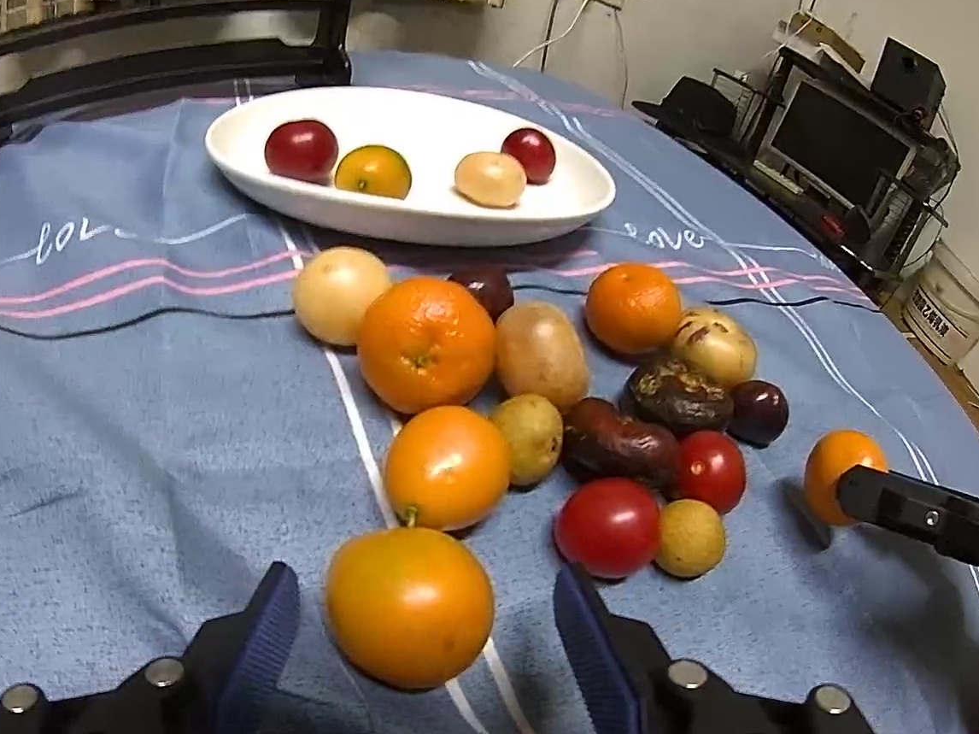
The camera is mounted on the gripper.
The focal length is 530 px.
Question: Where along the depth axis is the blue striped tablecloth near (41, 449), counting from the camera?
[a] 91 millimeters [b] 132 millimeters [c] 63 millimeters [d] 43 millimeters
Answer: b

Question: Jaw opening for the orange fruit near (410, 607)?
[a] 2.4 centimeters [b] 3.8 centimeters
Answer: b

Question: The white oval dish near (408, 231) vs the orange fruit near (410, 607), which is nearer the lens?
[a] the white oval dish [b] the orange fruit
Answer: b

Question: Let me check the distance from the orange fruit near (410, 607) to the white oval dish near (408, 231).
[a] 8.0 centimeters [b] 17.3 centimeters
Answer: b

